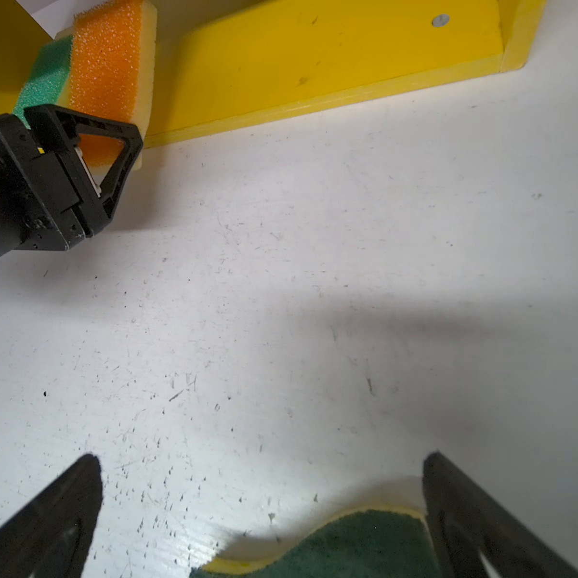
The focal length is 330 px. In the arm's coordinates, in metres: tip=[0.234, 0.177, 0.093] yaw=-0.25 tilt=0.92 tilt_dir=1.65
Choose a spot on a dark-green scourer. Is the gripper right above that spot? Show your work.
Dark-green scourer: pixel (342, 545)
Spot straight below the gripper: (324, 448)
Gap right in the image ≈ 0.009 m
Gap up in the image ≈ -0.033 m
Image right, in the arm's axes = (cos(yaw), sin(yaw)) = (cos(-0.25), sin(-0.25)) = (0.969, -0.247)
Image up, in the arm's axes = (-sin(yaw), cos(yaw)) = (0.247, 0.969)
Move = gap right × image right + gap up × image up = 0.009 × (0.969, -0.247) + (-0.033) × (0.247, 0.969) = (0.001, -0.034) m
Goal = tip + move = (0.234, 0.177) + (0.001, -0.034) = (0.235, 0.143) m
Length of the move = √(0.001² + (-0.034)²) = 0.034 m
Lined up (within 0.02 m)? 0.034 ≥ 0.02, so no
